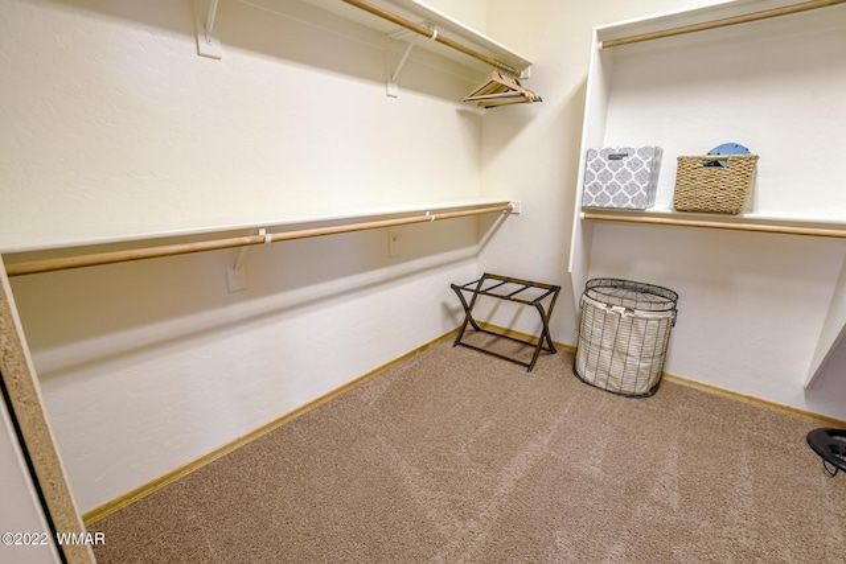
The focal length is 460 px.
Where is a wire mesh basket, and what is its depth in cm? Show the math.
Pixel: (624, 336)
Edge pixels: (615, 392), (633, 282)
Size in the image = √((633 − 615)² + (392 − 282)²) = 111 px
Actual size ≈ 52.8 cm
Depth = focal length × actual size / size in the image = 460 × 52.8 / 111 = 218.8 cm
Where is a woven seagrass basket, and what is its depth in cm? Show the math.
Pixel: (714, 184)
Edge pixels: (673, 193), (752, 175)
Size in the image = √((752 − 673)² + (193 − 175)²) = 81 px
Actual size ≈ 32.1 cm
Depth = focal length × actual size / size in the image = 460 × 32.1 / 81 = 182.3 cm
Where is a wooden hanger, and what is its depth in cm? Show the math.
Pixel: (501, 93)
Edge pixels: (468, 94), (539, 97)
Size in the image = √((539 − 468)² + (97 − 94)²) = 71 px
Actual size ≈ 35.0 cm
Depth = focal length × actual size / size in the image = 460 × 35.0 / 71 = 226.8 cm
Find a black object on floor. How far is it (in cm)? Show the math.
Pixel: (509, 295)
Edge pixels: (450, 285), (549, 324)
Size in the image = √((549 − 450)² + (324 − 285)²) = 106 px
Actual size ≈ 64.1 cm
Depth = focal length × actual size / size in the image = 460 × 64.1 / 106 = 278.2 cm
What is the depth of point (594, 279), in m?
2.39
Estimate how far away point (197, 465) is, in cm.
171.7
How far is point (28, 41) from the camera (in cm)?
125.8
